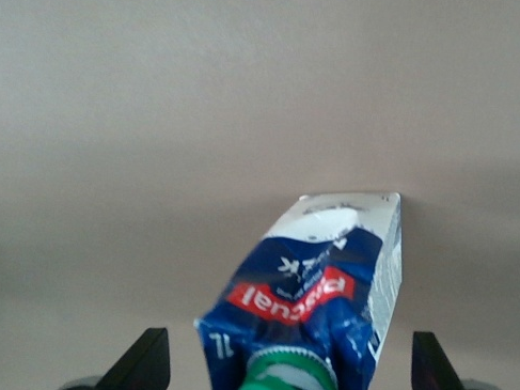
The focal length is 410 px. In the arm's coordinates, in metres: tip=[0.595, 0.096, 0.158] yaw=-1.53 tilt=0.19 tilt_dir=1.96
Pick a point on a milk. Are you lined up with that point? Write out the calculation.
Milk: pixel (314, 296)
Where the gripper would land: (294, 341)
Error right in the picture ~ 0.010 m
Error up in the picture ~ 0.023 m
Picture right, in the arm's axes = (cos(yaw), sin(yaw)) = (cos(-1.53), sin(-1.53)) = (0.041, -0.999)
Picture up, in the arm's axes = (-sin(yaw), cos(yaw)) = (0.999, 0.041)
Move = error right * picture right + error up * picture up = 0.010 * (0.041, -0.999) + 0.023 * (0.999, 0.041) = (0.023, -0.009) m
Target = tip + move = (0.595, 0.096) + (0.023, -0.009) = (0.618, 0.087) m
Length of the move = sqrt(0.023**2 + (-0.009)**2) = 0.025 m
Lined up (within 0.02 m)? 0.025 >= 0.02, so no
